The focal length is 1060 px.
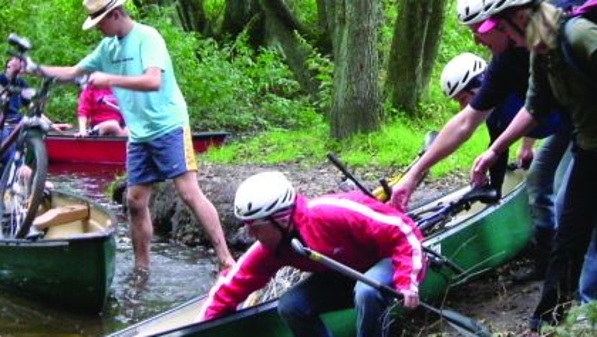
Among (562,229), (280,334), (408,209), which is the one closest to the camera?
(562,229)

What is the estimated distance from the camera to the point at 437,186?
925 cm

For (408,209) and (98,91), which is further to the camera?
(98,91)

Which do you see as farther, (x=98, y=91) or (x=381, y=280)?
(x=98, y=91)

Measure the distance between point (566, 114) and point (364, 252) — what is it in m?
1.15

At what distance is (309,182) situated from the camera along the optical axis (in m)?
10.1

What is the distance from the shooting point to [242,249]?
896 centimetres

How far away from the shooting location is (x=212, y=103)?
16.5 metres

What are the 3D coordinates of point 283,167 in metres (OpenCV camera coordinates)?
(-0.16, -0.02, 11.38)

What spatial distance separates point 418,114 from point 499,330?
7.25 m

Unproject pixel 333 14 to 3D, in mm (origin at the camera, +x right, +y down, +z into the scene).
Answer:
(492, -2169, 14852)

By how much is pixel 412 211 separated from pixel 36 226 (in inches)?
135

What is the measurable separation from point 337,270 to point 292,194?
1.35ft

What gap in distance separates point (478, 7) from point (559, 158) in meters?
1.97

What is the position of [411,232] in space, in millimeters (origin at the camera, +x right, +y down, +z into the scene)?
(524, 296, 4889)

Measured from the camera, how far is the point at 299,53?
626 inches

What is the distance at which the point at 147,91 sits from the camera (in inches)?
283

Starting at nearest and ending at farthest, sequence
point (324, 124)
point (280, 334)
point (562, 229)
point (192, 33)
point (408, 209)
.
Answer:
point (562, 229)
point (280, 334)
point (408, 209)
point (324, 124)
point (192, 33)

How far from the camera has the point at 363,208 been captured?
16.2 feet

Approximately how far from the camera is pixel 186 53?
16.4 meters

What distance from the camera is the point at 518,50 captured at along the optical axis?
16.3ft

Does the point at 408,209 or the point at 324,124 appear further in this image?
the point at 324,124

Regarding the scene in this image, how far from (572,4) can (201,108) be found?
11.8 metres
